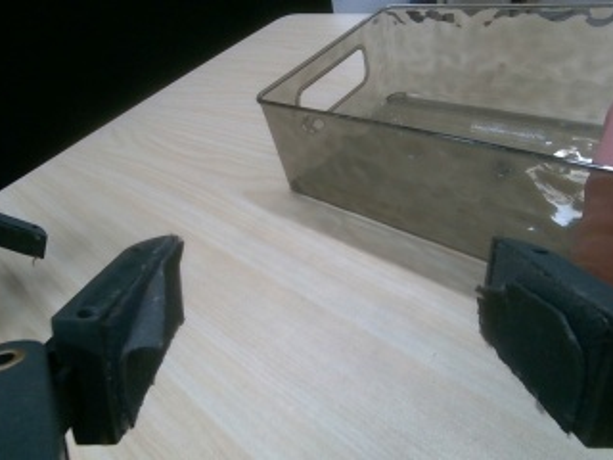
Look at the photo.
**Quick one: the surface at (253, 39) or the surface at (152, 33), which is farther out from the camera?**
the surface at (152, 33)

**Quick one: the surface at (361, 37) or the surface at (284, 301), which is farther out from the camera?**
the surface at (361, 37)

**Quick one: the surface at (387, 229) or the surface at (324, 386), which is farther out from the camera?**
the surface at (387, 229)

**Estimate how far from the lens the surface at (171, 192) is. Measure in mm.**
approximately 357 millimeters

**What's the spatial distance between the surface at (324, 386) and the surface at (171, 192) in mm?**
approximately 228 millimeters

